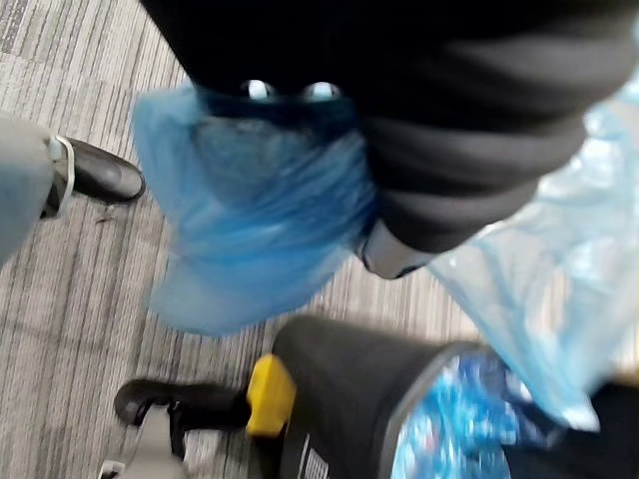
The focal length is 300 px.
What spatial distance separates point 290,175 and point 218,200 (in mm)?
26

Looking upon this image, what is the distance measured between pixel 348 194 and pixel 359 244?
0.075 ft

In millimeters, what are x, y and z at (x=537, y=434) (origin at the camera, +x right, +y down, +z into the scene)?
(228, 204, 328)

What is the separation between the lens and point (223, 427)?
1.581 ft

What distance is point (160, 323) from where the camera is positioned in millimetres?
500

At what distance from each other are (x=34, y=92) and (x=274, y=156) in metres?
0.607

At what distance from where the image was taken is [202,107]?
0.085 meters

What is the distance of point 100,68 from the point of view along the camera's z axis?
0.487 metres

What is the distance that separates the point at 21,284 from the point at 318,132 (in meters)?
0.580

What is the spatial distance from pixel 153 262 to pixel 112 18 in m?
0.415

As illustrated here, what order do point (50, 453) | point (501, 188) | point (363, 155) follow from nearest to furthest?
point (501, 188) → point (363, 155) → point (50, 453)

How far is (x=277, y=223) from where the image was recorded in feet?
0.325

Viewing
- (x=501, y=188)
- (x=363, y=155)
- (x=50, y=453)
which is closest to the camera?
(x=501, y=188)

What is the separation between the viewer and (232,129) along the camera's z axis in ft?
0.284

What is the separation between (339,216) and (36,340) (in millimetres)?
578

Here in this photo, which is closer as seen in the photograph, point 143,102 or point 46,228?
point 143,102

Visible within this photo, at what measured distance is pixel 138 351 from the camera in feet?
1.594

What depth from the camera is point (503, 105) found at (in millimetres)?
45

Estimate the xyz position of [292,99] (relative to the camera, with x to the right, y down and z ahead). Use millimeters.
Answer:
(-10, -40, 80)

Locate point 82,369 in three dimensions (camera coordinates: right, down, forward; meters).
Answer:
(-0.380, 0.187, 0.459)

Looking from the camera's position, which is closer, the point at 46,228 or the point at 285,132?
the point at 285,132

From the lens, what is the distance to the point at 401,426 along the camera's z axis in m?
0.168
